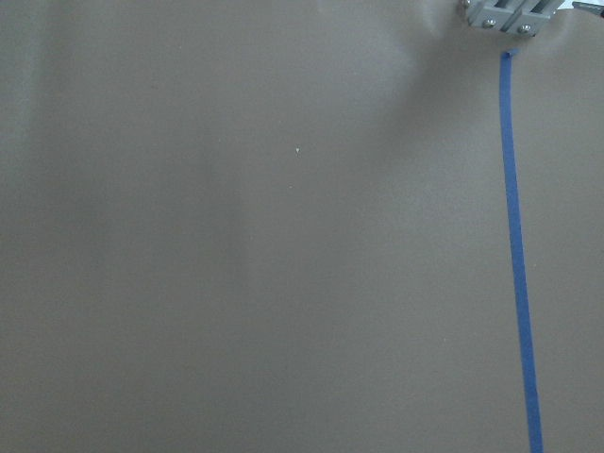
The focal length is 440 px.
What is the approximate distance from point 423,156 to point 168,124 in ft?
0.626

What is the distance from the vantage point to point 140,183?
0.301 m

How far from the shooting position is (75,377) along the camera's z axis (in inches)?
10.60

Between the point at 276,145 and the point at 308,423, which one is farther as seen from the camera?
the point at 276,145

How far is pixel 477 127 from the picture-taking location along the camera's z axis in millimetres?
348

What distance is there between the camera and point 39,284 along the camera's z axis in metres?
0.278

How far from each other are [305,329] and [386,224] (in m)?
0.096

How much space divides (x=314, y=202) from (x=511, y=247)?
153mm

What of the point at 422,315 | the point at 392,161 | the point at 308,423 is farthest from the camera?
the point at 392,161

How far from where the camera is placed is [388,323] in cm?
30.4

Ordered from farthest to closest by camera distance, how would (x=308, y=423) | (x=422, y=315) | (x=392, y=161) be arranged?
(x=392, y=161) → (x=422, y=315) → (x=308, y=423)

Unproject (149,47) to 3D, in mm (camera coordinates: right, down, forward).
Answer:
(-113, -134, 324)

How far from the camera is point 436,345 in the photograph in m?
0.305

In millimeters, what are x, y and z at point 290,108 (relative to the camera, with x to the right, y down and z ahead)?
(-9, -91, 330)

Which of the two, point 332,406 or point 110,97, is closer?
point 332,406

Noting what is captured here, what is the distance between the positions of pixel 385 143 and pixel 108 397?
25.7 cm

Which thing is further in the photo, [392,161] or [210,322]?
[392,161]

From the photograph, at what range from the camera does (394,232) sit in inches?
12.57

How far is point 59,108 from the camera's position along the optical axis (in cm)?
30.4

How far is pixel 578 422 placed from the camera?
1.006 feet

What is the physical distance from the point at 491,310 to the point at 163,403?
0.762 ft

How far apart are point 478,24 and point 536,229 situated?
0.595ft

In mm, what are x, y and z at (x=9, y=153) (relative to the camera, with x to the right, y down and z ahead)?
(-196, -50, 293)
